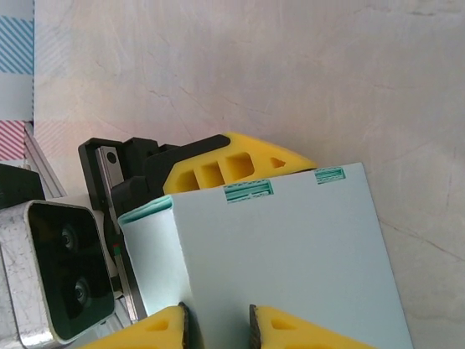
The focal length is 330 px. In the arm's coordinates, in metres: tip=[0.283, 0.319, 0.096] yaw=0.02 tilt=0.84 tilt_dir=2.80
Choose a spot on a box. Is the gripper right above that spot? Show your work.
Box: pixel (291, 243)
Where the gripper would land: (221, 326)
Offset right in the picture ≈ 0.002 m
Offset up in the picture ≈ 0.018 m
Picture right, in the arm's axes = (cos(yaw), sin(yaw)) = (cos(0.02), sin(0.02)) = (1.000, 0.020)
Picture up, in the arm's axes = (-sin(yaw), cos(yaw)) = (-0.020, 1.000)
Move = offset right × picture right + offset up × picture up = 0.002 × (1.000, 0.020) + 0.018 × (-0.020, 1.000) = (0.002, 0.018) m
Goal = tip + move = (0.283, 0.319) + (0.002, 0.018) = (0.285, 0.337) m
Distance to move = √(0.002² + 0.018²) = 0.018 m
Lined up (within 0.02 m)? 0.018 < 0.02, so yes
